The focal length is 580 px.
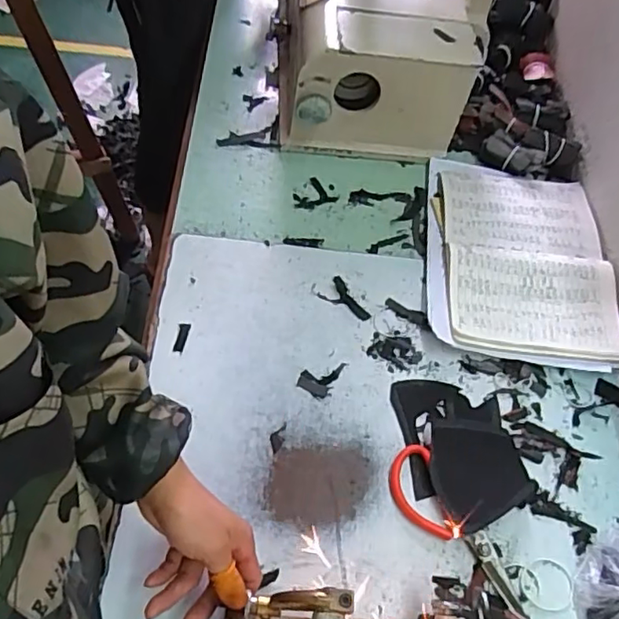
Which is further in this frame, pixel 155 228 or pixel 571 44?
pixel 155 228

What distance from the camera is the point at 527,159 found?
2.674ft

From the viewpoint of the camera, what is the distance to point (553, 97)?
2.924 ft

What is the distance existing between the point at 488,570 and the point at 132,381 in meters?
0.368

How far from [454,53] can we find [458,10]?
3.93 inches

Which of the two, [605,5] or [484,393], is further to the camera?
[605,5]

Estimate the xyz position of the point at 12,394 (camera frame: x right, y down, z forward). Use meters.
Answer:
(-0.146, 0.042, 0.283)

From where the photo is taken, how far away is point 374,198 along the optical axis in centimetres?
78.8

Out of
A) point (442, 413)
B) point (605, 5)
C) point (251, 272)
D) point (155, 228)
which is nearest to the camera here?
point (442, 413)

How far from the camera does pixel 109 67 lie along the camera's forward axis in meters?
1.931

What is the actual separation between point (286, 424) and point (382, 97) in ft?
1.450

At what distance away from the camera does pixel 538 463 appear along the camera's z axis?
597 mm

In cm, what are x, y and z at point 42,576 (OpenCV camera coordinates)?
(-14.2, 14.2, 29.9)

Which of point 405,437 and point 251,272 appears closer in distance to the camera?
point 405,437

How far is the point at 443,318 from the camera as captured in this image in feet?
2.181

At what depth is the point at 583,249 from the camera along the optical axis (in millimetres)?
740

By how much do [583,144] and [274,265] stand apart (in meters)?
0.476

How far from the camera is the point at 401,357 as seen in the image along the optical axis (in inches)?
25.57

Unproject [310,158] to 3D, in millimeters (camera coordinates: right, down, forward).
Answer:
(2, -203, 810)

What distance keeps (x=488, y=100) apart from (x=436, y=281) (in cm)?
34.0

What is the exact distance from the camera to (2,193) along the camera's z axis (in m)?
0.265

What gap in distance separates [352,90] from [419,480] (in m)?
0.503

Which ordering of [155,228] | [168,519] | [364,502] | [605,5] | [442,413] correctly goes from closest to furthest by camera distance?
1. [168,519]
2. [364,502]
3. [442,413]
4. [605,5]
5. [155,228]
